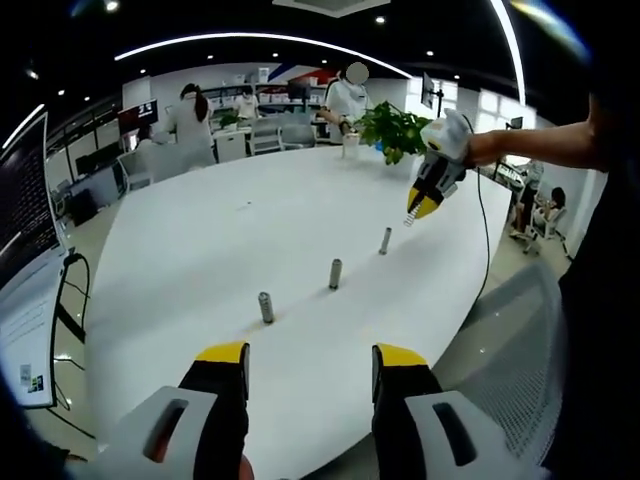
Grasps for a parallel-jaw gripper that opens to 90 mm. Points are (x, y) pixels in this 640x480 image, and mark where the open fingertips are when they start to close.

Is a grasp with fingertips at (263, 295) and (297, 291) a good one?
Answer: No

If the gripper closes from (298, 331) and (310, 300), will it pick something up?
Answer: No

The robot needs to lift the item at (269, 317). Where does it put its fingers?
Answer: [[257, 325], [275, 296]]

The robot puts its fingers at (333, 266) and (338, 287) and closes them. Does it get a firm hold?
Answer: Yes

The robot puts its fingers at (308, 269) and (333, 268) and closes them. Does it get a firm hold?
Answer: No

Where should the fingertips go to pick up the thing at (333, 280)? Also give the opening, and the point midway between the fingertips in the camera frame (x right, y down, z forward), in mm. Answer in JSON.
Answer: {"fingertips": [[319, 276], [350, 276]], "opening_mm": 48, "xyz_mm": [32, 43, 331]}

